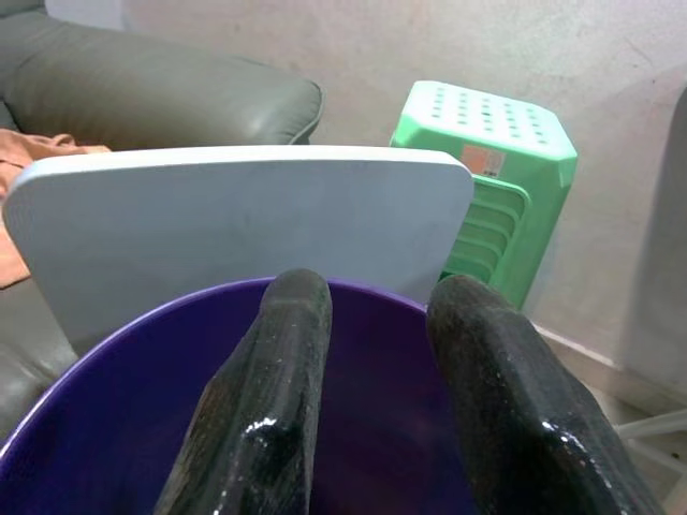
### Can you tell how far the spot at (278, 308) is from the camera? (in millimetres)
It's 75 millimetres away.

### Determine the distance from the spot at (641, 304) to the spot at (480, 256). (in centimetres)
It comes to 50.5 centimetres.

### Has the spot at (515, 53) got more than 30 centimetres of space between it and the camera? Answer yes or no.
Yes

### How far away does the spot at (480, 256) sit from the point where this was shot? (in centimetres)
67.9 centimetres or so.

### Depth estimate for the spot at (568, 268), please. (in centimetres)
96.0 centimetres.

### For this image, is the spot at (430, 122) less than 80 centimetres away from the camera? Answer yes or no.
Yes

